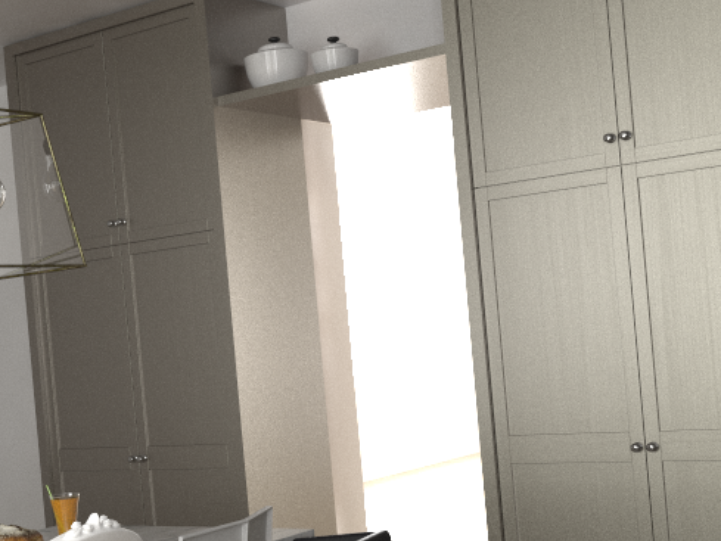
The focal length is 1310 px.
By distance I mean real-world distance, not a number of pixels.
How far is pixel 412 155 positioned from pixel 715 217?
662 centimetres

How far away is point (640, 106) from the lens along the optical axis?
4.01 meters

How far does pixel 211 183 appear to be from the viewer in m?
4.79

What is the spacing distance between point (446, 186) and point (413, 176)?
541 mm

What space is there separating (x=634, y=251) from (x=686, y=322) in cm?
26

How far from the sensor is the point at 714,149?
390 cm

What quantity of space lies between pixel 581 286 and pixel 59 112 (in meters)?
2.29

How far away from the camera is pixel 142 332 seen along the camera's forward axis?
5006 mm

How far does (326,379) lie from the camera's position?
5.35 m

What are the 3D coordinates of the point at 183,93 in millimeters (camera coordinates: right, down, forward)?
(-662, -661, 4891)

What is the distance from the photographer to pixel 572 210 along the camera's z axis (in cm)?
412

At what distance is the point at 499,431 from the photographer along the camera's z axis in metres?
4.23

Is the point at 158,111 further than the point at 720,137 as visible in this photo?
Yes

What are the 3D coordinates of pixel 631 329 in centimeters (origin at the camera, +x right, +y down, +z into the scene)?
(80, 18, 402)

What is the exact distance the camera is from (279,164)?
16.8 feet

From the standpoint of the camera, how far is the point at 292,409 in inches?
198

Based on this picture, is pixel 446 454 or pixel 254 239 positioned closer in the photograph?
pixel 254 239

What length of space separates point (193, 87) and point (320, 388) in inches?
50.5

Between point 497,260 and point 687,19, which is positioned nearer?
point 687,19

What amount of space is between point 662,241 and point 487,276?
56cm

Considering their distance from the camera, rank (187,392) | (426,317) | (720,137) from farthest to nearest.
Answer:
(426,317) > (187,392) > (720,137)

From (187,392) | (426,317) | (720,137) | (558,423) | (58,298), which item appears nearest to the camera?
(720,137)

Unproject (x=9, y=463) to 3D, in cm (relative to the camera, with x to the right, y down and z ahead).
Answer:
(-168, 92, 610)
